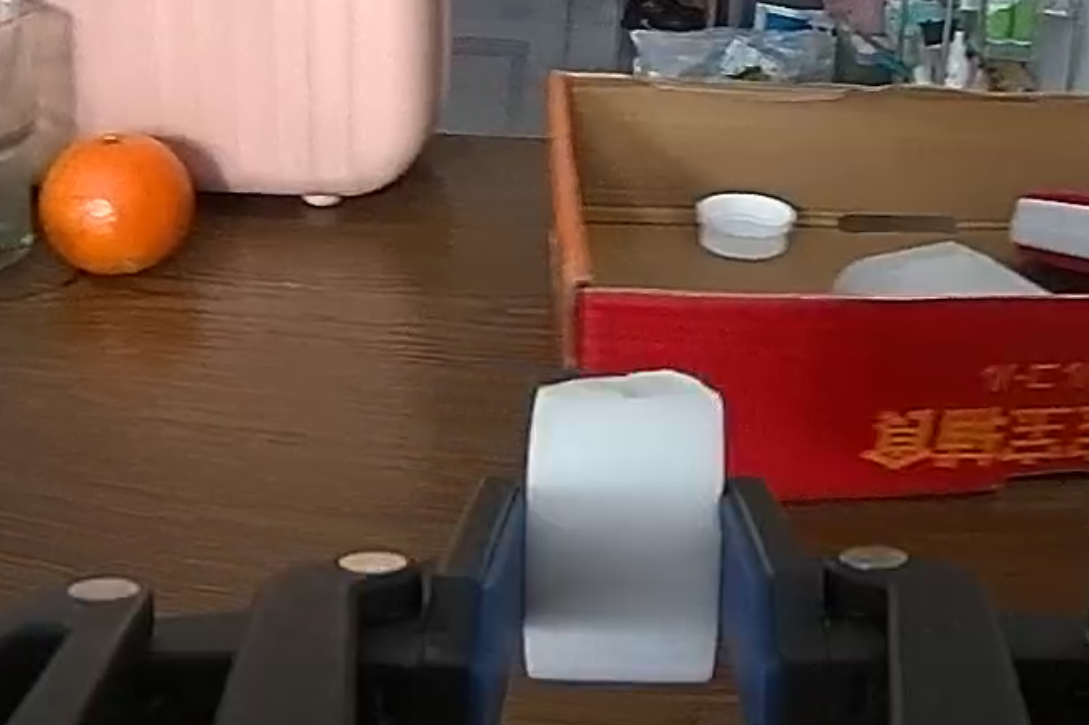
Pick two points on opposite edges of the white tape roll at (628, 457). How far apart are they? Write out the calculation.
Physical size ≈ 3.7 cm
Edges: (624, 377), (624, 682)
Apparent size = 682 - 377 = 305 px
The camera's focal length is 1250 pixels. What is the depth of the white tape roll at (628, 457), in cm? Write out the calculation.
Depth = focal length · physical size / apparent size = 1250 · 3.7 / 305 = 15.2 cm
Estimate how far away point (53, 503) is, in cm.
33.6
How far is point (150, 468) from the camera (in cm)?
35.9
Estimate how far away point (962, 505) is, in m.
0.36
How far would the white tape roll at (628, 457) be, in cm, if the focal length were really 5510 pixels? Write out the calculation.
Depth = focal length · physical size / apparent size = 5510 · 3.7 / 305 = 66.8 cm
